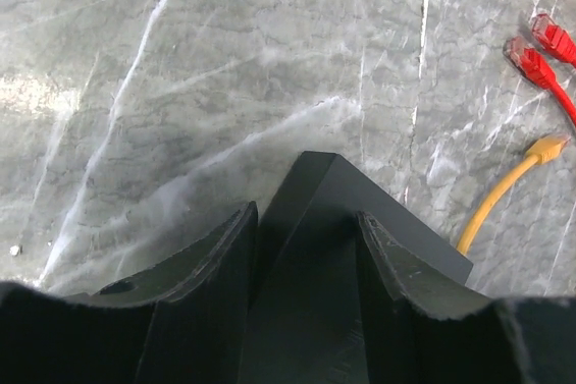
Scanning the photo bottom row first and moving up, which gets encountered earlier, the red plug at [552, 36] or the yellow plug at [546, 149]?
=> The yellow plug.
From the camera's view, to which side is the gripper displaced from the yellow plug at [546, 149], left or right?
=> Left.
